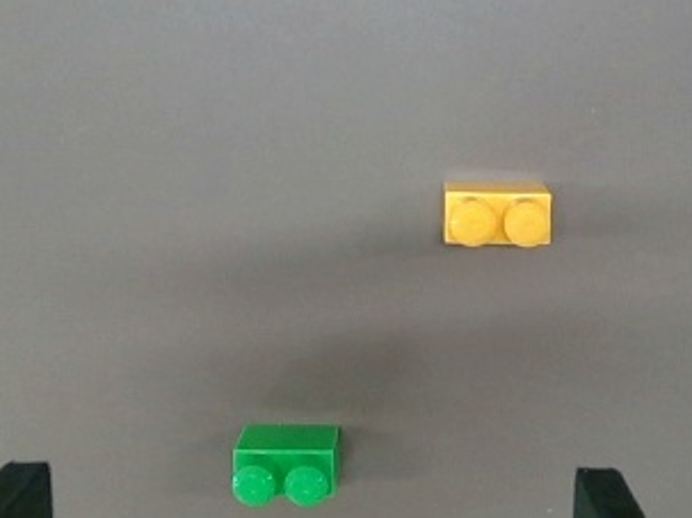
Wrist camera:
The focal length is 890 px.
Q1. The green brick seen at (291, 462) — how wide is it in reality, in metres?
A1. Just about 0.065 metres.

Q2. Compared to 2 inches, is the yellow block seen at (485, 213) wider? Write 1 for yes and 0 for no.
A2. 0

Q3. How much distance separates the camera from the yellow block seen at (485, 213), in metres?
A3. Somewhere near 0.513 metres.

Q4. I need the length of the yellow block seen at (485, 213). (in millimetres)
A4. Looks like 61 millimetres.

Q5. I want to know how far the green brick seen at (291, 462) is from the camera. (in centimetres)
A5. Roughly 54.4 centimetres from the viewpoint.

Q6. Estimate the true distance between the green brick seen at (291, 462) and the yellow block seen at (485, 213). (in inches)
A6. They're about 7.7 inches apart.

